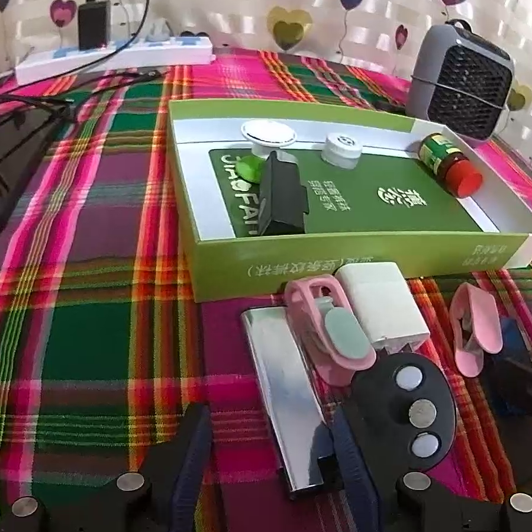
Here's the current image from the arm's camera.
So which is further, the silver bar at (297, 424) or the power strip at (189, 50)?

The farther one is the power strip.

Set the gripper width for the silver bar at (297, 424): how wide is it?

It measures about 19 millimeters.

